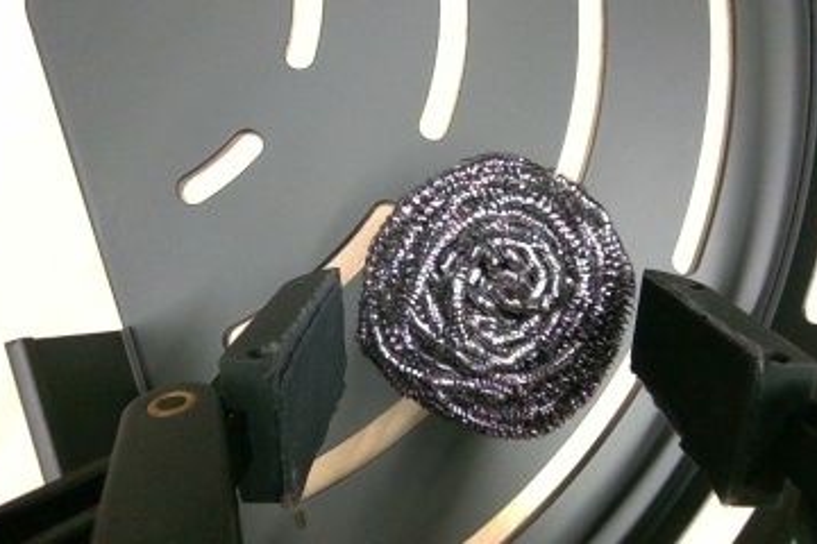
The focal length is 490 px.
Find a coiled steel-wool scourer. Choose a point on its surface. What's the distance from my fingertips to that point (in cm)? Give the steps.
Where the fingertips would meet: pixel (489, 304), depth ~ 11.4 cm
Coiled steel-wool scourer: pixel (498, 277), depth ~ 8.2 cm
Ahead = object depth - fingertip depth = 8.2 - 11.4 = -3.2 cm
Right of the fingertips ~ -0.1 cm
Down from the fingertips ~ -0.7 cm
Total distance = sqrt(ahead**2 + right**2 + down**2) = sqrt((-3.2)**2 + (-0.1)**2 + (-0.7)**2) = 3.3 cm
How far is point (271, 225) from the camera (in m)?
0.130
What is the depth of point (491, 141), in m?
0.138
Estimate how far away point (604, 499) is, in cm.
13.5
